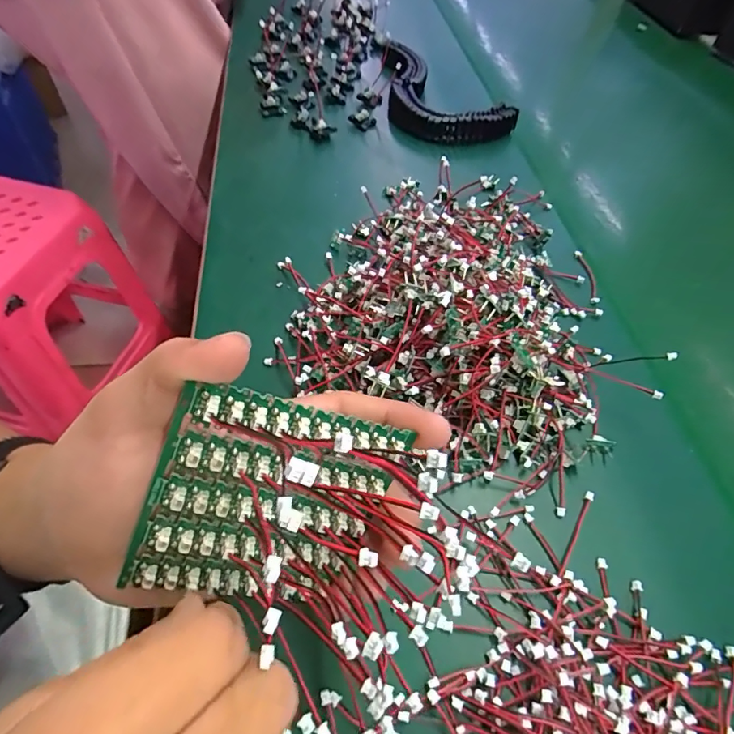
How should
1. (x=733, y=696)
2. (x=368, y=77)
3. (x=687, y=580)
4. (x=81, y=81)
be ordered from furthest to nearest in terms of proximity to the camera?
(x=81, y=81) > (x=368, y=77) > (x=687, y=580) > (x=733, y=696)

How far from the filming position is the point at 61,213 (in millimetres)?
790

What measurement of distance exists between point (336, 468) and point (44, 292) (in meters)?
0.777

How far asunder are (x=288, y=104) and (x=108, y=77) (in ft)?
0.963

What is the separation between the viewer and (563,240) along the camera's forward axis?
1.318ft

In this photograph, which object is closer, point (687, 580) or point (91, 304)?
point (687, 580)

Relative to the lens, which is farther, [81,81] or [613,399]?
[81,81]

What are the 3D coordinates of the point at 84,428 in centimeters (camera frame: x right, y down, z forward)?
(-9.1, 2.0, 15.1)

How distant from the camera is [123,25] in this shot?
551mm

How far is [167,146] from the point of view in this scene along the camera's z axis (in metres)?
0.684

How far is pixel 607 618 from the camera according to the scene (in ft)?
0.703

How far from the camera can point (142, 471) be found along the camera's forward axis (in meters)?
0.153

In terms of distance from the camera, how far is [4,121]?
4.183 ft

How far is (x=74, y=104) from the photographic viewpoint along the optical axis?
1796 mm

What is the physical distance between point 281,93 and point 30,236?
53.2 centimetres

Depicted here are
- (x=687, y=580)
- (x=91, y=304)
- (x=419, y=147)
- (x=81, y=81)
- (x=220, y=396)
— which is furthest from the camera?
(x=91, y=304)

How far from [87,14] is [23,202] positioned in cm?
37.3

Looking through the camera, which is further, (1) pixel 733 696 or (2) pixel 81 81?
(2) pixel 81 81

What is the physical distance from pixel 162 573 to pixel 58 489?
46 mm

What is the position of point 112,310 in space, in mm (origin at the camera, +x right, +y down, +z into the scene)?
(-672, -149, 1230)

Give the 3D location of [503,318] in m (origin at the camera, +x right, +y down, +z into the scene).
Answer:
(0.079, -0.028, 0.269)

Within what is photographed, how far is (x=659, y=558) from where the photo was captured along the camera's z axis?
26.0cm

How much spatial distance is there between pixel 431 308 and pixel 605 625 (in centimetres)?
17.9
